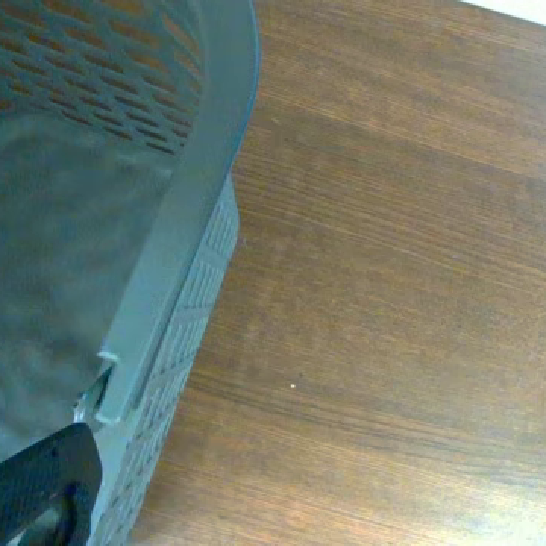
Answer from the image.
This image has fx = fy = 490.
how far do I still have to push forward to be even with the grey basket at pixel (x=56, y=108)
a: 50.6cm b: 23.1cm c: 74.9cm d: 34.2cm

d: 34.2cm

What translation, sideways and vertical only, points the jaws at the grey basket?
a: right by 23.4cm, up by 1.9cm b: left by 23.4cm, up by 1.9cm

b: left by 23.4cm, up by 1.9cm

